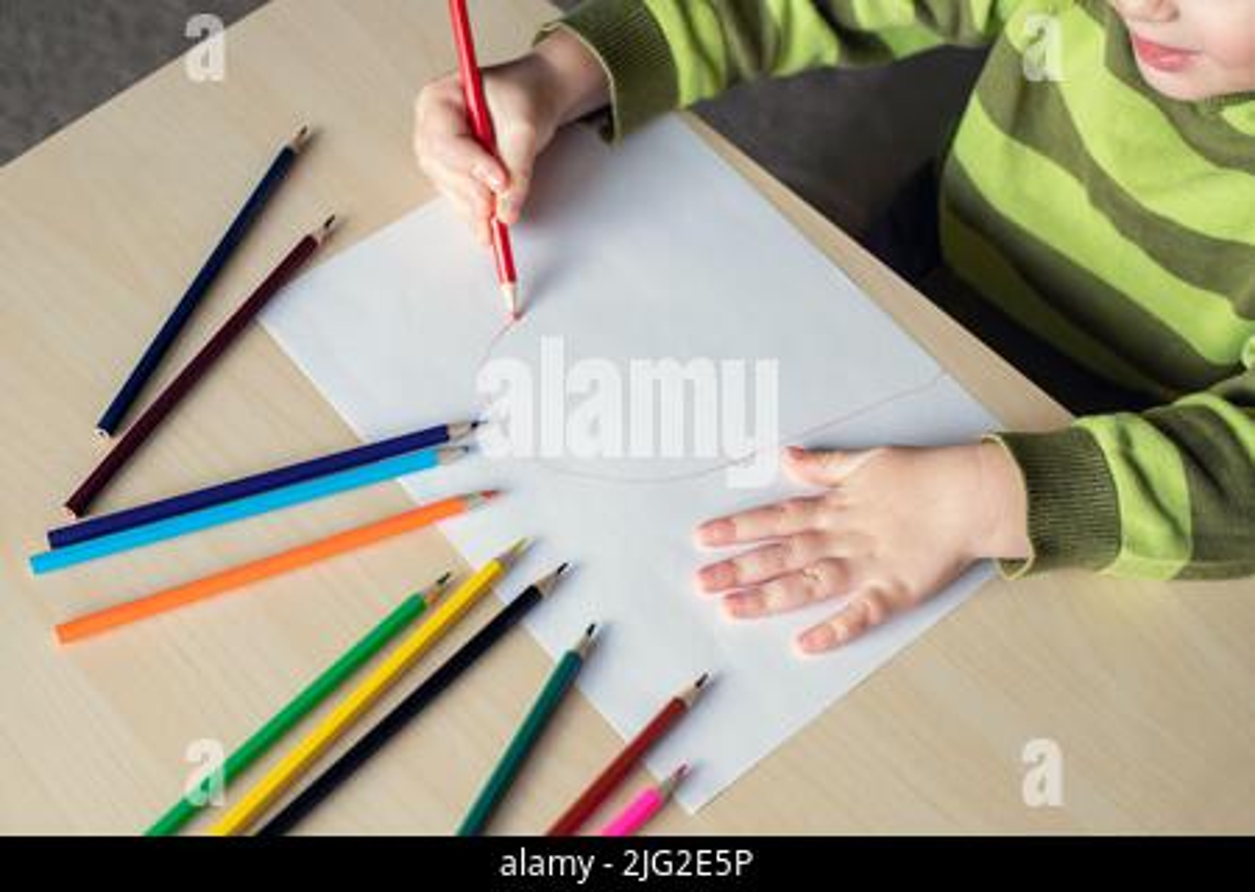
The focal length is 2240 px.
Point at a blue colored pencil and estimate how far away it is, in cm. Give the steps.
Location: (238, 508)
Endpoints: (32, 570), (461, 452)
Span in the image = √((461 − 32)² + (570 − 452)²) = 445 px
Actual span ≈ 17.1 cm
Depth = focal length × actual span ÷ span in the image = 2240 × 17.1 ÷ 445 = 86.1 cm
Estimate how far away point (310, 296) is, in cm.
91.6
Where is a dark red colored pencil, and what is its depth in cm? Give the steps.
Location: (193, 372)
Endpoints: (71, 514), (333, 218)
Span in the image = √((333 − 71)² + (514 − 218)²) = 395 px
Actual span ≈ 15.5 cm
Depth = focal length × actual span ÷ span in the image = 2240 × 15.5 ÷ 395 = 87.9 cm
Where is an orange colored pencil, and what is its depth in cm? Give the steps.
Location: (263, 567)
Endpoints: (57, 634), (492, 494)
Span in the image = √((492 − 57)² + (634 − 494)²) = 457 px
Actual span ≈ 17.2 cm
Depth = focal length × actual span ÷ span in the image = 2240 × 17.2 ÷ 457 = 84.3 cm
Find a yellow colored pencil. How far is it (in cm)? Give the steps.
Location: (361, 698)
Endpoints: (210, 834), (522, 542)
Span in the image = √((522 − 210)² + (834 − 542)²) = 427 px
Actual span ≈ 15.6 cm
Depth = focal length × actual span ÷ span in the image = 2240 × 15.6 ÷ 427 = 81.8 cm
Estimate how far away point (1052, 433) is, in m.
0.880
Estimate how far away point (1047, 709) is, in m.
0.833
